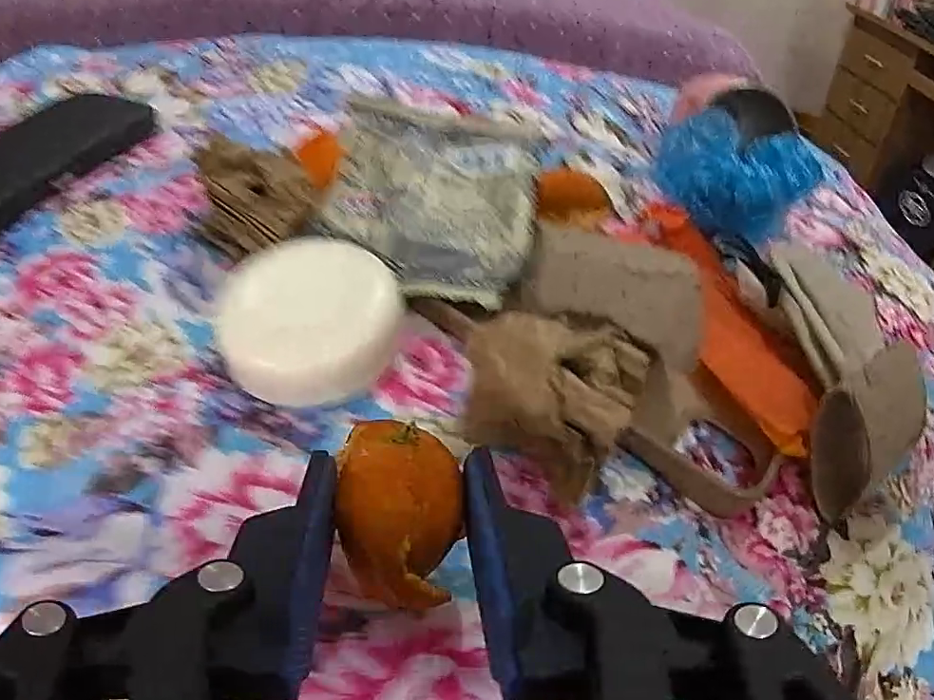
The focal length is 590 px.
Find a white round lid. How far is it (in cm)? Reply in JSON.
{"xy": [311, 321], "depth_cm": 17.5}
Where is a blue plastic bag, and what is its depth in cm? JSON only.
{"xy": [741, 172], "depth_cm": 24.8}
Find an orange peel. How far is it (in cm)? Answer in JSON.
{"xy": [399, 509], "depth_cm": 10.4}
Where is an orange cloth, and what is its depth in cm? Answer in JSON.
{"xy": [751, 338], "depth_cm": 20.7}
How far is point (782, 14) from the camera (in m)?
2.01
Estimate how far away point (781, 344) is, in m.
0.21
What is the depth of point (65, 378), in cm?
16.6
